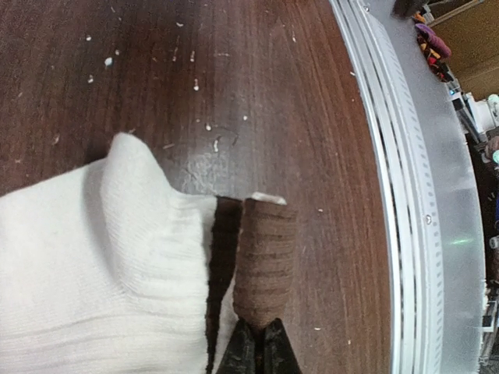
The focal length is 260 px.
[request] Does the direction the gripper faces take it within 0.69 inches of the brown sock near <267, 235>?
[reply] no
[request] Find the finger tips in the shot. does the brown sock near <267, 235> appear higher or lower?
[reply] higher
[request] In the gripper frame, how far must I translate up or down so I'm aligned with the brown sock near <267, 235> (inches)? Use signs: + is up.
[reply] 1.6
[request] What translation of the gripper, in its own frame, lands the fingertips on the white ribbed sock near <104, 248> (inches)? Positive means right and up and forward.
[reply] [-2.0, 1.6, -0.1]
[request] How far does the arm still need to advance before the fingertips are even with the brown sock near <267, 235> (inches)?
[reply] 0.3
